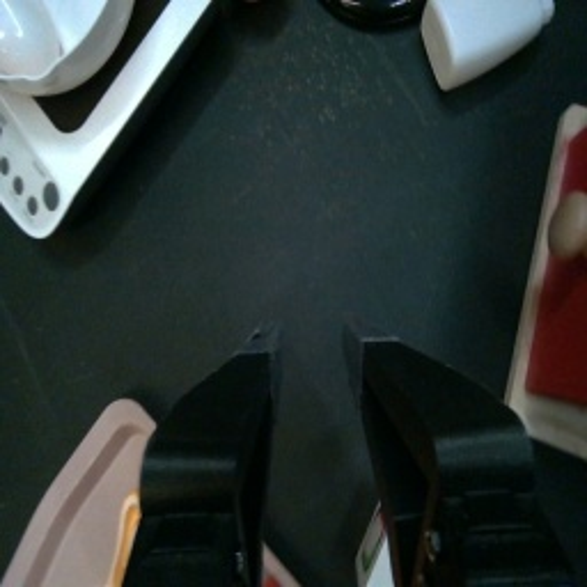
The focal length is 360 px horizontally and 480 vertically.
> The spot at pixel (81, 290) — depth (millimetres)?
around 249 mm
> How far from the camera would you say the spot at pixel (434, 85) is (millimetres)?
around 232 mm
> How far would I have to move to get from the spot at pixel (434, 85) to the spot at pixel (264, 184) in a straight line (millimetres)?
around 120 mm
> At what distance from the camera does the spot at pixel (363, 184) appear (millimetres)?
around 231 mm
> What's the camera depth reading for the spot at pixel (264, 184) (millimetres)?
around 240 mm
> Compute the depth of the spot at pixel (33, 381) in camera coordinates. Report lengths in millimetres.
around 245 mm
